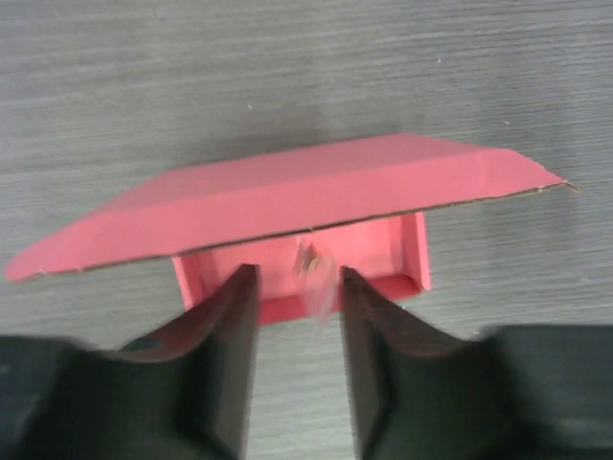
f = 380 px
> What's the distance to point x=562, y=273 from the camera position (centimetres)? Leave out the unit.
23.1
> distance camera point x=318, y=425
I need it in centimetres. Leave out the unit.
23.3
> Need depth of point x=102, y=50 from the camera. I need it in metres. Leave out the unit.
0.190
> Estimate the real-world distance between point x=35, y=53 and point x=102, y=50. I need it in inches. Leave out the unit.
1.3
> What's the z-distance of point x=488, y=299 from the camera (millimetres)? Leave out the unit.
229
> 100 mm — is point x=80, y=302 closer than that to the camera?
No.
